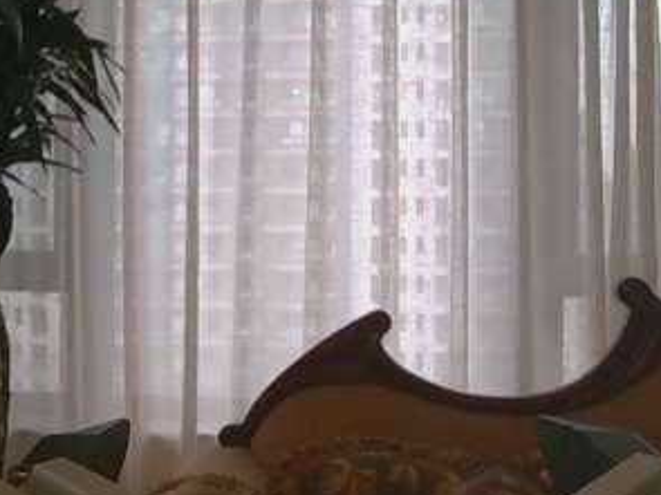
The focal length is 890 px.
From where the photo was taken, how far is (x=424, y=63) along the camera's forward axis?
8.310 ft

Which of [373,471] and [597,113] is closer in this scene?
[373,471]

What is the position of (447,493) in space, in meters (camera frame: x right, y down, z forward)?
(0.217, 0.462, 1.673)

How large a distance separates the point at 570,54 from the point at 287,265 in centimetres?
100.1

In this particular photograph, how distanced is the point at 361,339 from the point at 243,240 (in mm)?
714

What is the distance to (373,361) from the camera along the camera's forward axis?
6.436 ft

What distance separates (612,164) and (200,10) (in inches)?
49.75

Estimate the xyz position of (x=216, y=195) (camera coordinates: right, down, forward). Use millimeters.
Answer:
(-334, -150, 2554)

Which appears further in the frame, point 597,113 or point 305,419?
point 597,113

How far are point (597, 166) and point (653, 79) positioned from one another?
29.5cm

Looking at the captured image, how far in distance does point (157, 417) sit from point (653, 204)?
1.542 metres

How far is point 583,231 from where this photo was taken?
2523 mm

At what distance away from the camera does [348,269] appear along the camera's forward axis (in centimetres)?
254.2

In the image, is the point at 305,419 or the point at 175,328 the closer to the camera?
the point at 305,419

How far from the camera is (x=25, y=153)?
6.249ft

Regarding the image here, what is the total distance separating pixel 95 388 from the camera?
8.445 feet

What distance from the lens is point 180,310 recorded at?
8.396 feet

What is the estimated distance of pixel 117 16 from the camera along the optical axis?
8.424 ft

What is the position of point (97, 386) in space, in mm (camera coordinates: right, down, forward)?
(-687, 409, 2573)

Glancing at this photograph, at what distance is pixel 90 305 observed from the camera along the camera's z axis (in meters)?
2.574

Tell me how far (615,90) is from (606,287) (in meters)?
0.559
